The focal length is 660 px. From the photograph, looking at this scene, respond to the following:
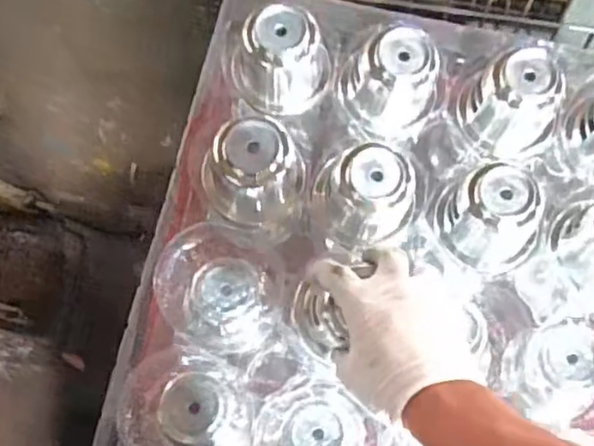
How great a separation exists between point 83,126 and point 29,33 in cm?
16.8

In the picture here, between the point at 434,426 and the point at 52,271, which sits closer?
the point at 434,426

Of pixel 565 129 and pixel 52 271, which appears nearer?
pixel 565 129

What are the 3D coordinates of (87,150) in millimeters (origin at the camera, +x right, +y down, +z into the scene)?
(-337, -116, 1084)

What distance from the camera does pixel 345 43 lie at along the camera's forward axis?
62.8 centimetres

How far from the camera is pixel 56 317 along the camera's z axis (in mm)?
954

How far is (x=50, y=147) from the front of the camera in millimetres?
1093

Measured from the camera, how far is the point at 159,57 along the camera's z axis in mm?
1123

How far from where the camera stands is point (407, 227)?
60.1 centimetres

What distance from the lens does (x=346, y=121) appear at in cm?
62.3

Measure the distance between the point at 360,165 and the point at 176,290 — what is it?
19.8 cm

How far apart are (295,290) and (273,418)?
11.2cm

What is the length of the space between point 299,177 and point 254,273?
97mm

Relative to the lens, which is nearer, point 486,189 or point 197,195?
point 486,189

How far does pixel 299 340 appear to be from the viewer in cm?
55.7

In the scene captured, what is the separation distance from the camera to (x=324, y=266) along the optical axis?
0.486 meters

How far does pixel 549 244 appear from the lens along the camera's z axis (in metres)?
0.592

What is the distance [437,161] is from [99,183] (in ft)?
1.771

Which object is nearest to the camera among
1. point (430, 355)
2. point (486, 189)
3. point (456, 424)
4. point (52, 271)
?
point (456, 424)

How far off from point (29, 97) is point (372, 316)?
84.7cm

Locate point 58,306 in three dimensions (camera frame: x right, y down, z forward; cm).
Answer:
(-34.2, 12.1, 95.4)

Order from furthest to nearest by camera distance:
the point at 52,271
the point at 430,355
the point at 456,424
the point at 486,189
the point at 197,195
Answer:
1. the point at 52,271
2. the point at 197,195
3. the point at 486,189
4. the point at 430,355
5. the point at 456,424

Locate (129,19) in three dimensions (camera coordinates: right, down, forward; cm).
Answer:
(-26.3, -31.8, 106.2)
